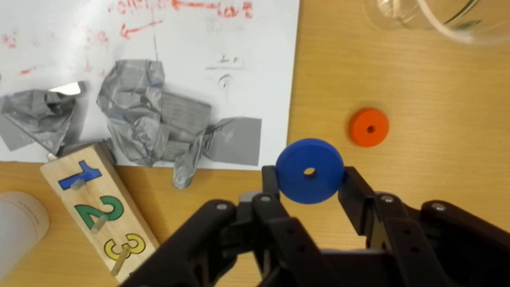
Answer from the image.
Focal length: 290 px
If a radar at the camera scanned the scene, which of the blue disc located at 308,186 or the white cup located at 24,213 would give the longer echo delay? -> The white cup
Suppose the camera were aimed squarely at the orange disc located at 369,126. Which way, right or left, should it pan to center the white cup? -> Left
As the camera sees it, on which side, right or left, is the blue disc located at 308,186 free to be touched without a sideways swipe also catching the white cup? -> Right
